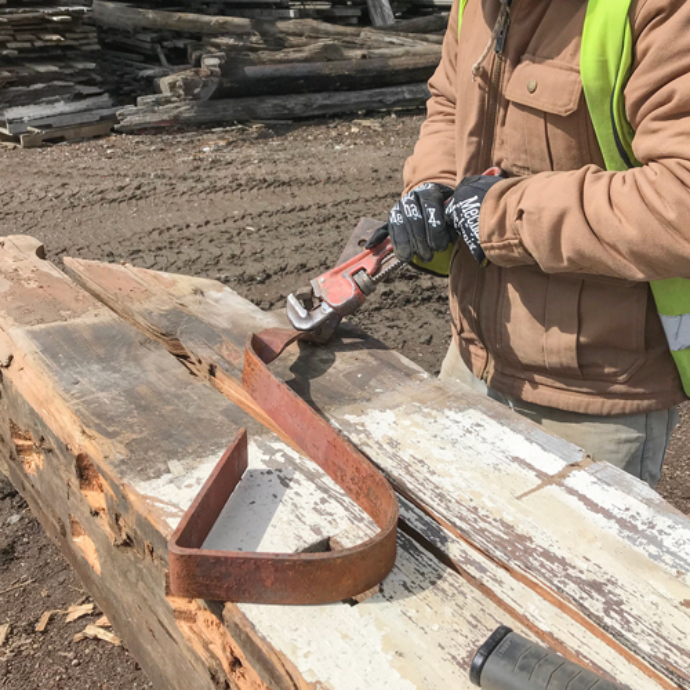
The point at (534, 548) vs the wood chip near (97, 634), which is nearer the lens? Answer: The nearer one is the point at (534, 548).
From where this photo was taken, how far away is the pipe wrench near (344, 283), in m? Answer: The depth is 1.86 meters.
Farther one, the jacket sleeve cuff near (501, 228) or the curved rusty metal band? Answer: The jacket sleeve cuff, I'd say.
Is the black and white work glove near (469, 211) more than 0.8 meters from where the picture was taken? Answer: Yes
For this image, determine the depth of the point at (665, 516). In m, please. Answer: Its depth is about 1.52 meters.
